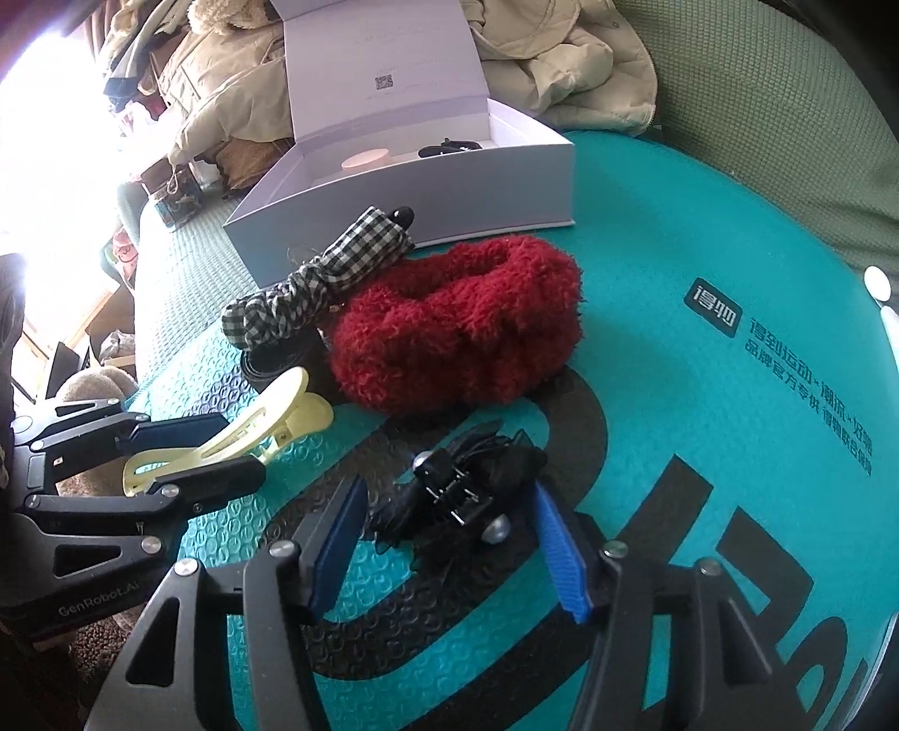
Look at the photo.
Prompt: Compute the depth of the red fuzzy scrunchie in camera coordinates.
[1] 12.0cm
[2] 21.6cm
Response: 1

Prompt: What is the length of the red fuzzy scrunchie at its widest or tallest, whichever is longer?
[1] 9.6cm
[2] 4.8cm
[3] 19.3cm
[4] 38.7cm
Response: 1

